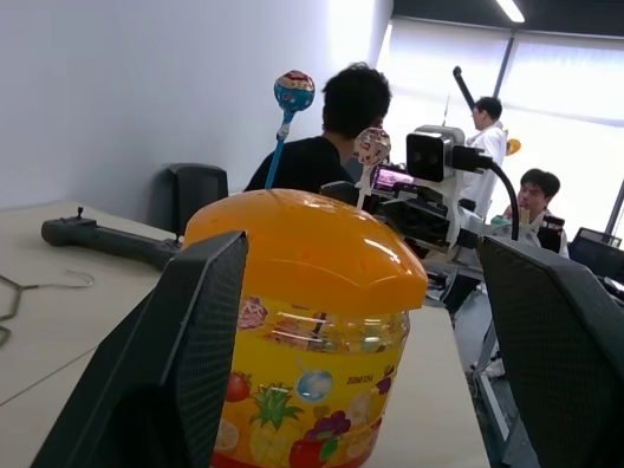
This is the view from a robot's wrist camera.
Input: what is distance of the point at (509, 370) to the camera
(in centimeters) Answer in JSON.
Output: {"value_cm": 8.6}
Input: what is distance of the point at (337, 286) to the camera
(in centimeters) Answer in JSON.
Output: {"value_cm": 22.0}
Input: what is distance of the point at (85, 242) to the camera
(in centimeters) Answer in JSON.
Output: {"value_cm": 86.7}
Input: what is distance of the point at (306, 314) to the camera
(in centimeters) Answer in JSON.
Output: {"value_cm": 22.6}
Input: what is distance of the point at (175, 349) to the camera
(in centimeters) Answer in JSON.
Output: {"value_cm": 6.3}
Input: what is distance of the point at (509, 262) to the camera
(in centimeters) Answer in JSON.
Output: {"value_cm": 8.9}
